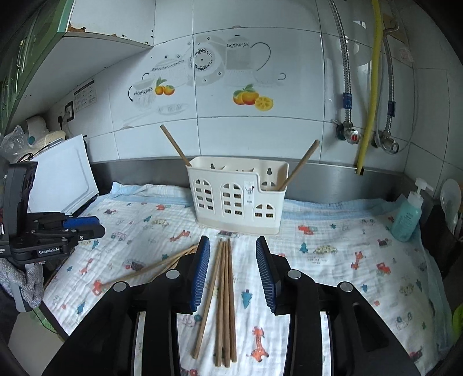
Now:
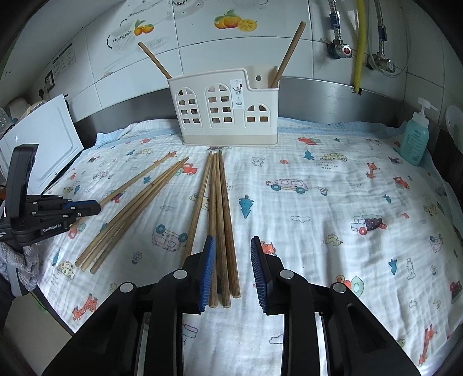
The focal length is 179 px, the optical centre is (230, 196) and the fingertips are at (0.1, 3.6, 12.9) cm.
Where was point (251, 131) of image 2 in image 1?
[257, 223]
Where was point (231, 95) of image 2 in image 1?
[243, 194]
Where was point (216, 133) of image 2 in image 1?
[226, 221]
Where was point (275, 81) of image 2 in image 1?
[283, 186]
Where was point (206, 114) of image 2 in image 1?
[219, 205]
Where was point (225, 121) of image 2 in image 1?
[236, 213]
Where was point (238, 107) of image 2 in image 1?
[248, 204]
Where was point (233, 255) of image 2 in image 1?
[234, 334]
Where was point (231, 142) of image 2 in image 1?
[239, 229]
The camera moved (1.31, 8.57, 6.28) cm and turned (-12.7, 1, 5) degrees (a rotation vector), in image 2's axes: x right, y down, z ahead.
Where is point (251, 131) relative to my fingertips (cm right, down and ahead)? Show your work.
In image 1: (257, 223)
Lens distortion: too large to triangulate
Estimated depth ≈ 29.6 cm
Right of the camera ≈ 3.5 cm
Down from the camera ≈ -11.5 cm
Offset = (right, down, depth) - fingertips = (3.5, -11.5, 29.6) - (0.1, 3.6, 12.9) = (3.4, -15.1, 16.7) cm
Between the fingers? no
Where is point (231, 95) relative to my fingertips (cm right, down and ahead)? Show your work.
In image 1: (243, 194)
Lens distortion: too large to triangulate
Estimated depth ≈ 25.3 cm
Right of the camera ≈ 0.2 cm
Down from the camera ≈ -16.3 cm
Offset = (right, down, depth) - fingertips = (0.2, -16.3, 25.3) - (0.1, 3.6, 12.9) = (0.1, -19.9, 12.4) cm
Between the fingers? no
